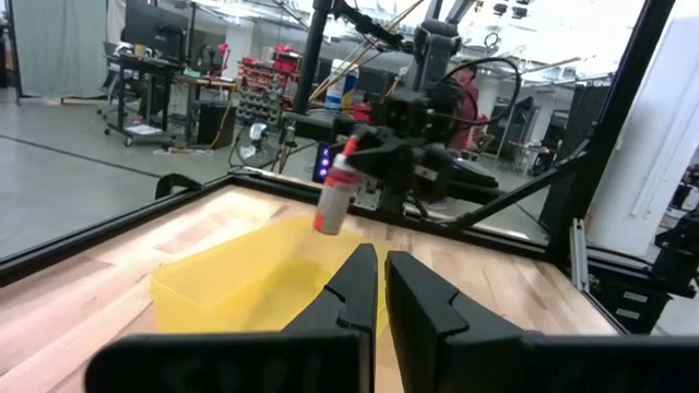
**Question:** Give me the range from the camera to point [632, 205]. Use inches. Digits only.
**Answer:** 133.4

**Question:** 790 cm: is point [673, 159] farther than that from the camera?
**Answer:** no

